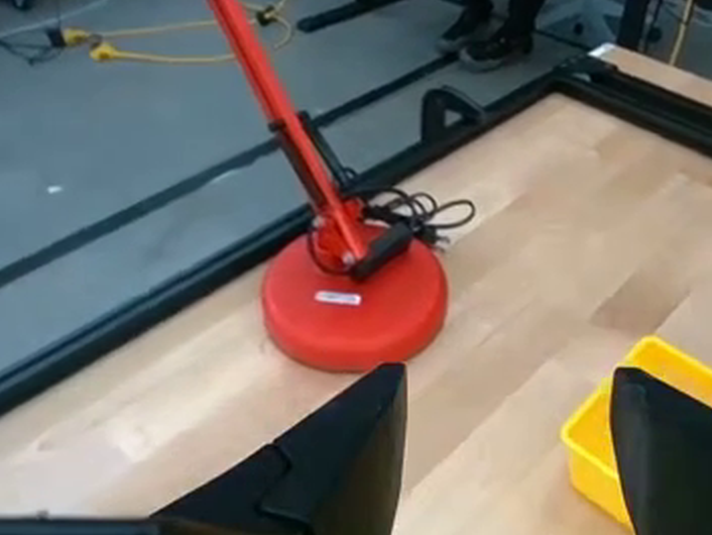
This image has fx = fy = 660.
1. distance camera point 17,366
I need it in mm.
Around 483 mm.
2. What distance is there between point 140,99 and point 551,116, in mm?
I get 2146 mm.
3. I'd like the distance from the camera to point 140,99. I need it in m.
I'd estimate 2.587 m.
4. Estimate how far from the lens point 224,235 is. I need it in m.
Roughly 1.955 m.
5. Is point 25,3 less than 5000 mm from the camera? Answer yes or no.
yes
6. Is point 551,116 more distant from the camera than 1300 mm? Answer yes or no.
no
